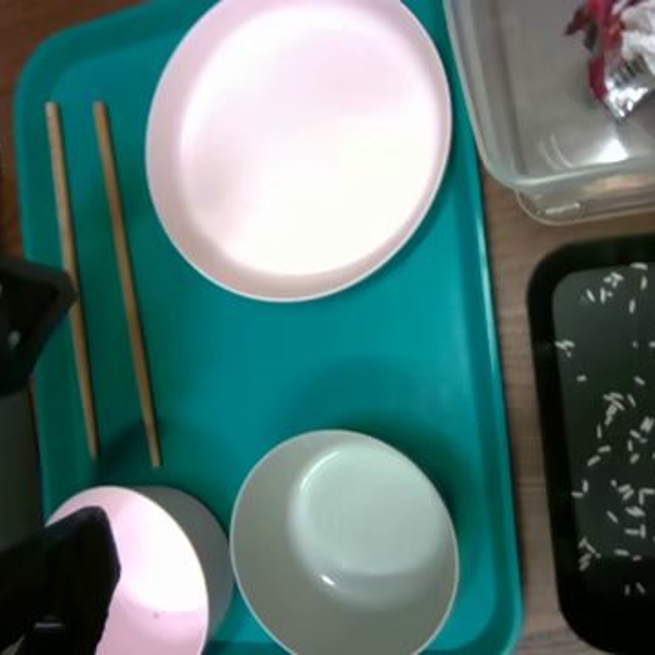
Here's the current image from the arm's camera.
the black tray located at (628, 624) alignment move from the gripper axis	Right: 11.7 centimeters, then down: 18.9 centimeters
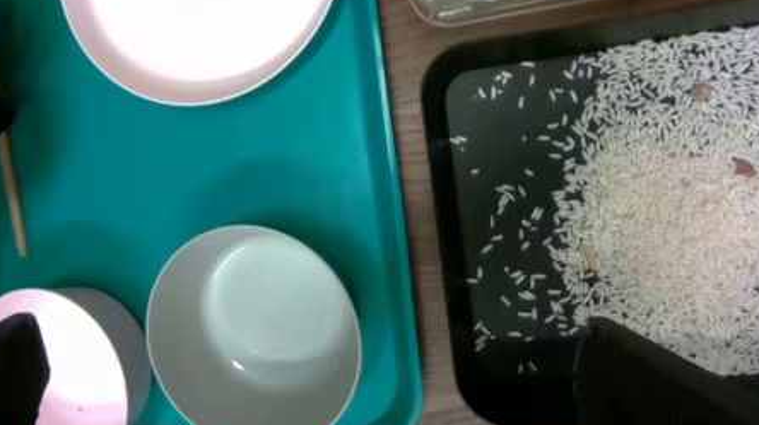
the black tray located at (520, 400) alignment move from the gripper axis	Right: 11.4 centimeters, then down: 17.8 centimeters
